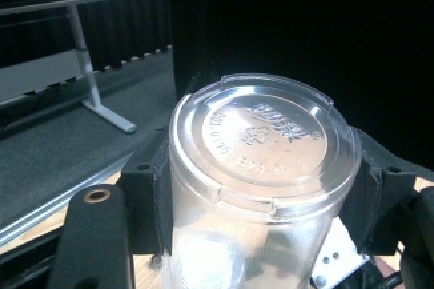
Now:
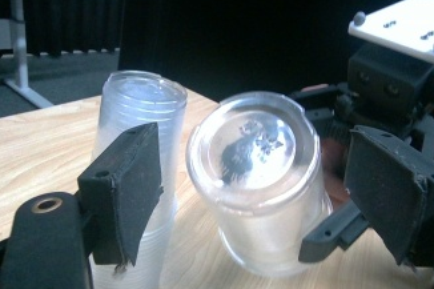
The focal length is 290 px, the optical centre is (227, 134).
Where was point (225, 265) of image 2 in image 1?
out of view
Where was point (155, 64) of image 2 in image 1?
[208, 63]
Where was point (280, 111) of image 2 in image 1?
moved
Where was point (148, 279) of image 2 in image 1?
out of view
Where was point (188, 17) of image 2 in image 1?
[232, 13]
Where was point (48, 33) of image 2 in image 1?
[108, 48]
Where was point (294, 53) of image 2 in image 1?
[352, 34]
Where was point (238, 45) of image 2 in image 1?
[289, 34]
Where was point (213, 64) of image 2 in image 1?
[265, 57]
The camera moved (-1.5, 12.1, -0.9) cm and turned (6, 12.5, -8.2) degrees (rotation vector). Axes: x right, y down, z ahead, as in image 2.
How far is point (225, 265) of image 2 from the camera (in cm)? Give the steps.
Match in image 1: out of view, so can't triangulate
Depth ~ 29.7 cm
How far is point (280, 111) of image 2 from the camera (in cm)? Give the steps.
Match in image 1: it moved, so can't triangulate
Depth ~ 15.3 cm
